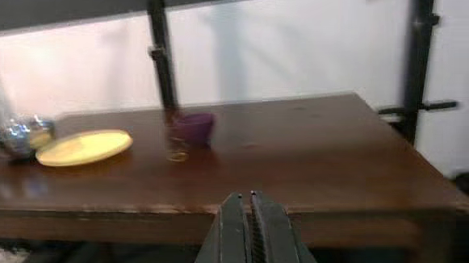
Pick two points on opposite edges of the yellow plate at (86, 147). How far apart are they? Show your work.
Actual size: about 20.2 cm
Edges: (37, 157), (132, 138)
Size in the image = sqrt((132 - 37)^2 + (157 - 138)^2) = 97 px
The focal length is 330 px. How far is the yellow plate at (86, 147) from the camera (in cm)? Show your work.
Distance = focal length * actual size / size in the image = 330 * 20.2 / 97 = 68.7 cm
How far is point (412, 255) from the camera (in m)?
0.406
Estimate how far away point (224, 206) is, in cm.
9.4
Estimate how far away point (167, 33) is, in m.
1.128
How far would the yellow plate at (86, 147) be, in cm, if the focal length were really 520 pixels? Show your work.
Distance = focal length * actual size / size in the image = 520 * 20.2 / 97 = 108.3 cm
